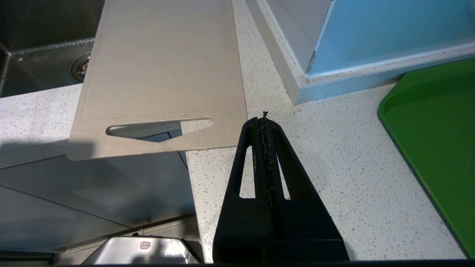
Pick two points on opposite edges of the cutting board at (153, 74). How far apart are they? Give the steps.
Real size ≈ 24.7 cm
Edges: (84, 80), (240, 67)
Apparent size = sqrt((240 - 84)^2 + (80 - 67)^2) = 157 px
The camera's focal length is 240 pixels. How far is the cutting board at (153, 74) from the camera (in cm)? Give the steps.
Depth = focal length * real size / apparent size = 240 * 24.7 / 157 = 37.8 cm
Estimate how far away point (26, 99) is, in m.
0.361
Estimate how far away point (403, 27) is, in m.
0.289
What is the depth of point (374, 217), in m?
0.279
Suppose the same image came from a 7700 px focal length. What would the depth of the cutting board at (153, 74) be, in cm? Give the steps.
Depth = focal length * real size / apparent size = 7700 * 24.7 / 157 = 1211.4 cm
